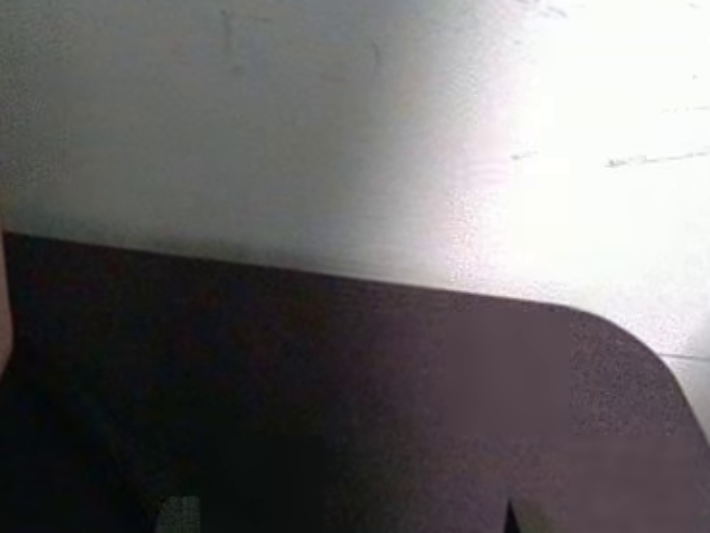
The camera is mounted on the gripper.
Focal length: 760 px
Need depth of point [508, 253] from the camera. Report lengths in centimetres. Just the number.

40.2

Judging from the image, how far is point [451, 260] from point [516, 50] (centimetres)? Just the number.

11.7

How much distance separates the camera from point [62, 510] (centimetres)? Just the number.

24.5

